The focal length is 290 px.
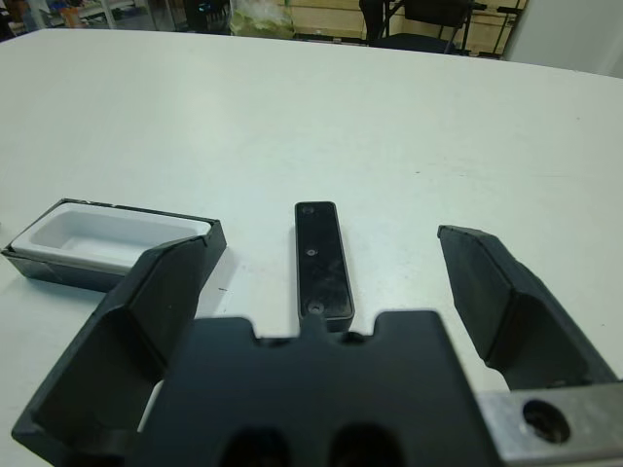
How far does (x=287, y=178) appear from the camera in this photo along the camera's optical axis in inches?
9.44

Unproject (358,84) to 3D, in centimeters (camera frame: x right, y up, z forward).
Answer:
(5.1, 22.9, 39.9)

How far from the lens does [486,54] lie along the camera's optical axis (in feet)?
7.072

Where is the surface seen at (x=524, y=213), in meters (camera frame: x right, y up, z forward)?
(0.153, 0.027, 0.217)

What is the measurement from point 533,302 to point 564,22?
2.688 metres

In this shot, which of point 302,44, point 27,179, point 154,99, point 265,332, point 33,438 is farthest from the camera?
point 302,44

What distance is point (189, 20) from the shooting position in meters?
3.030

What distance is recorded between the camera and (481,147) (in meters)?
0.286

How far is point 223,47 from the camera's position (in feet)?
1.639

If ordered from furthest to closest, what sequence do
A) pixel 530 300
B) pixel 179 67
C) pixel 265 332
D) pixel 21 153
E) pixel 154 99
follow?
1. pixel 179 67
2. pixel 154 99
3. pixel 21 153
4. pixel 265 332
5. pixel 530 300

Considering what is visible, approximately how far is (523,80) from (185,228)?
0.526 meters

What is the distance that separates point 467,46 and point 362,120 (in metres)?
2.522

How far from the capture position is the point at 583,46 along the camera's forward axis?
177.0 cm

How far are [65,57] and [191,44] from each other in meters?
0.201

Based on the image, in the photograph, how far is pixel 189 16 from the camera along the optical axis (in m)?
2.989

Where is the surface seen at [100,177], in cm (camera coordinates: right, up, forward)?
(-17.9, 5.9, 23.3)

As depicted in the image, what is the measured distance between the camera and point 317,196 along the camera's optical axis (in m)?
0.226

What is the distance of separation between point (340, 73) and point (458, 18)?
6.744 feet

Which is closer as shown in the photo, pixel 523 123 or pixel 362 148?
pixel 362 148

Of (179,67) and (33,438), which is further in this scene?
(179,67)

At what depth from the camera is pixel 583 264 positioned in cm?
18.4

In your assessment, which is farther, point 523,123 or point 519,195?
point 523,123

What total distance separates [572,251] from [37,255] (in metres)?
0.320
